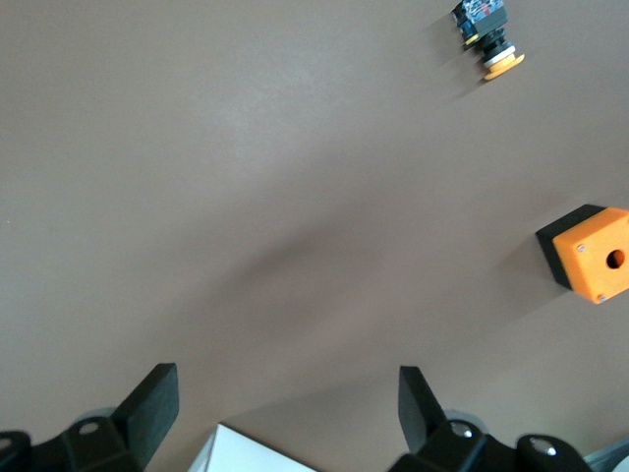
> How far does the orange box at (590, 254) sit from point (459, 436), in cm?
About 38.3 cm.
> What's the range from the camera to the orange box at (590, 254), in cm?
About 39.3 cm.
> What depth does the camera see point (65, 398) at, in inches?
About 18.0 in.
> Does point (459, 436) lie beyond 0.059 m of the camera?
Yes.
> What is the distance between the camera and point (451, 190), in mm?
About 430 mm.
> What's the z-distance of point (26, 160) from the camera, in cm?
About 39.0 cm.
